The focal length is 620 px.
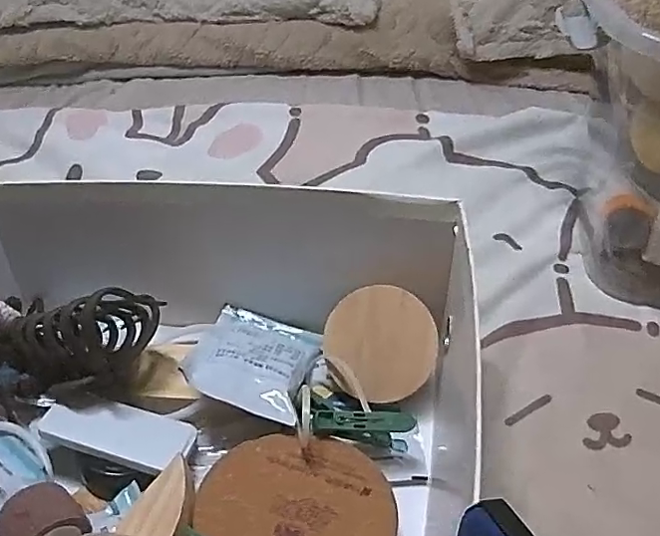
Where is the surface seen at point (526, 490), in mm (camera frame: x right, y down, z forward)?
(116, 121, 321)

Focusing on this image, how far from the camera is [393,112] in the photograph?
2.051ft

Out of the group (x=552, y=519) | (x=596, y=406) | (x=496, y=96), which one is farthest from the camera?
(x=496, y=96)

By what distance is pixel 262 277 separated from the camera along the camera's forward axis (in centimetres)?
37.8

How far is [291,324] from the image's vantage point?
396 mm

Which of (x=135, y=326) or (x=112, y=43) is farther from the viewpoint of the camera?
(x=112, y=43)

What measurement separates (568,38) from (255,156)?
12.12 inches

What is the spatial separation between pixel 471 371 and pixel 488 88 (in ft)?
1.87

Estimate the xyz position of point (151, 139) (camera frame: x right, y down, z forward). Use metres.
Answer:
(-0.178, -0.133, 0.601)

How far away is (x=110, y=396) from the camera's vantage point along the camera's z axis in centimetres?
33.2

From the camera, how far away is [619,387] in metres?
0.38

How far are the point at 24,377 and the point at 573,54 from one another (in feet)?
2.33

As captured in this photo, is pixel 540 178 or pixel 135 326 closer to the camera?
pixel 135 326

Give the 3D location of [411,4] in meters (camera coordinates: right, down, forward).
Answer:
(0.118, -0.341, 0.749)

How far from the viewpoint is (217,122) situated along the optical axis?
0.62 meters

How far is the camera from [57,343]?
12.14 inches

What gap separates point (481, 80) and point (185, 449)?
0.61 m

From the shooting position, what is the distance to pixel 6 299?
39.7cm

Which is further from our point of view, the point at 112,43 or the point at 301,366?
the point at 112,43

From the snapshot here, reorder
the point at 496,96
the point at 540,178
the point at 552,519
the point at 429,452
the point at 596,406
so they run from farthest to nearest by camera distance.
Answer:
the point at 496,96, the point at 540,178, the point at 596,406, the point at 429,452, the point at 552,519

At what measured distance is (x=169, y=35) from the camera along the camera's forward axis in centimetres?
73.5

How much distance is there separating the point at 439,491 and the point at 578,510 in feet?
0.31

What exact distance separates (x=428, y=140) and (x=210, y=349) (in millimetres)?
343
